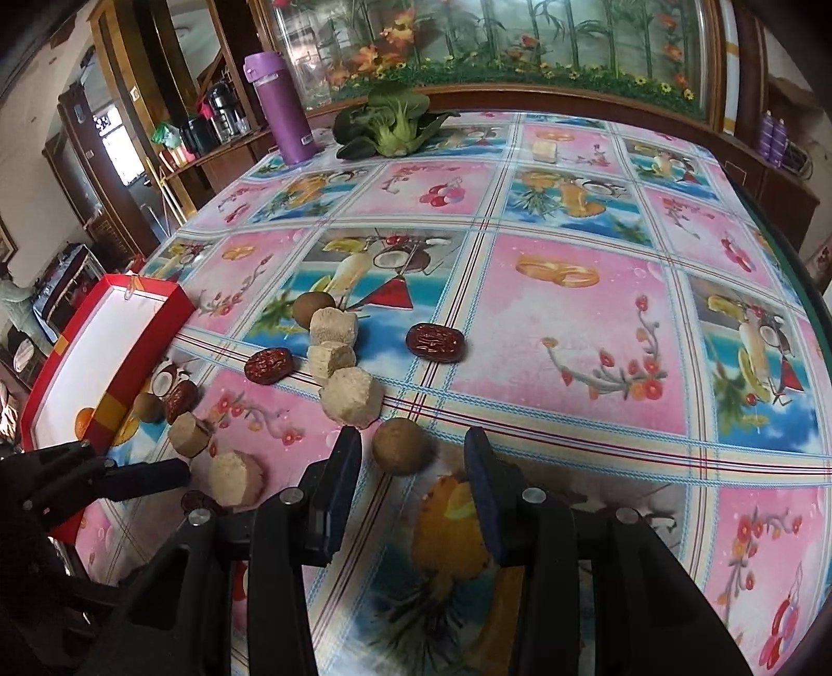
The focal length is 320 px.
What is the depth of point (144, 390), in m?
0.19
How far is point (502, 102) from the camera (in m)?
0.85
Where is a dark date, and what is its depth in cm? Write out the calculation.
Location: (429, 341)
Endpoints: (406, 336), (464, 349)
Apparent span = √((464 − 406)² + (349 − 336)²) = 59 px
Physical span ≈ 2.9 cm
Distance = focal length × physical span / apparent span = 320 × 2.9 / 59 = 15.7 cm
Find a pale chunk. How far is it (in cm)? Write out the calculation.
Location: (351, 398)
Endpoints: (328, 380), (378, 417)
Apparent span = √((378 − 328)² + (417 − 380)²) = 62 px
Physical span ≈ 2.7 cm
Distance = focal length × physical span / apparent span = 320 × 2.7 / 62 = 13.9 cm
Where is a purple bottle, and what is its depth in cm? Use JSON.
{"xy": [296, 122], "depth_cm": 39.7}
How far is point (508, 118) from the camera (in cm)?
37.6
